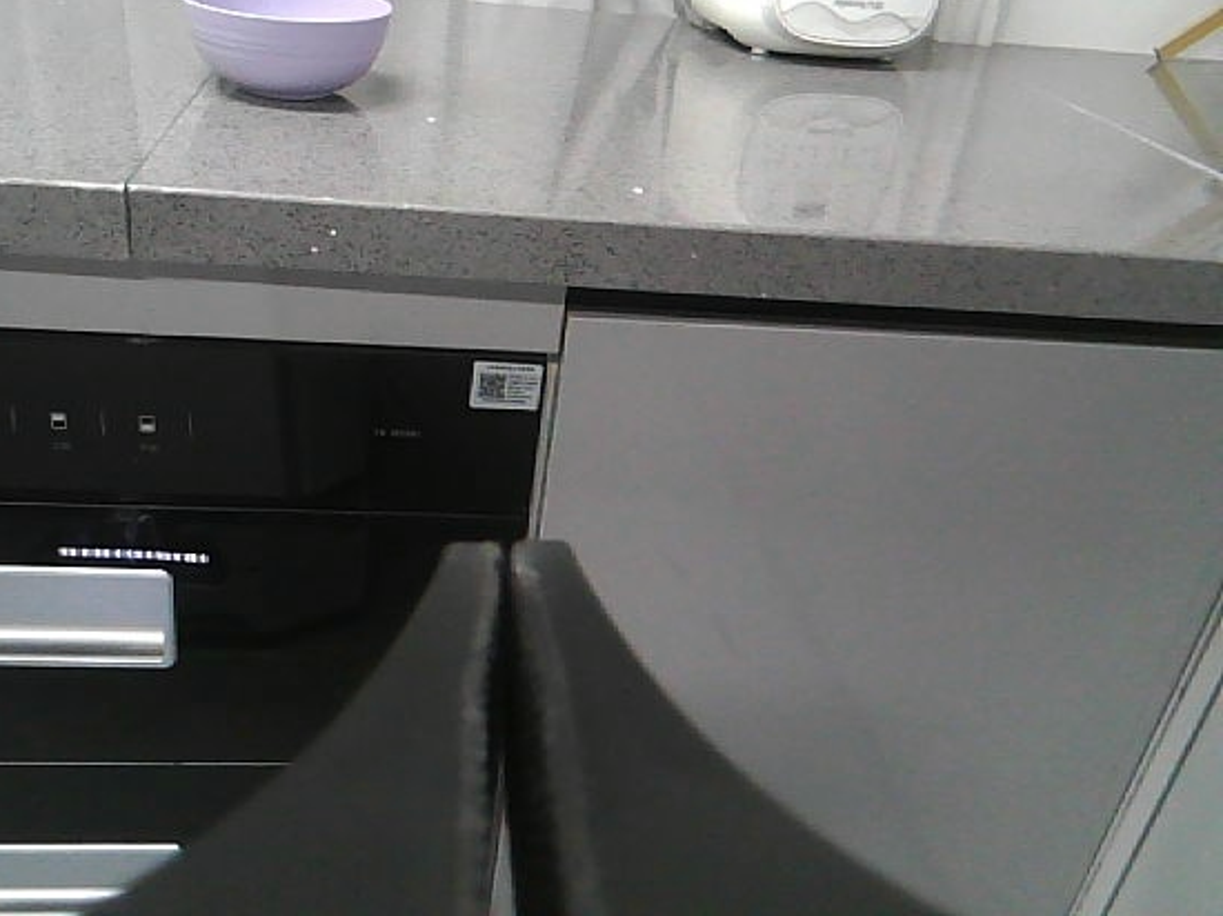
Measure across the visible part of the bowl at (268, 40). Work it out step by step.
Real size ≈ 11.6 cm
Edges: (194, 40), (383, 40)
Apparent size = 383 - 194 = 189 px
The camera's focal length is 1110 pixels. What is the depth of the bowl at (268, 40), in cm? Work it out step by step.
Depth = focal length × real size / apparent size = 1110 × 11.6 / 189 = 68.1 cm
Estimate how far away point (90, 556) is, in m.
0.664
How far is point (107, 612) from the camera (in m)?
0.684
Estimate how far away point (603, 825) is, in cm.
6.8
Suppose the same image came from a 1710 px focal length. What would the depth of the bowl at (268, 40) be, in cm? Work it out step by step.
Depth = focal length × real size / apparent size = 1710 × 11.6 / 189 = 105.0 cm
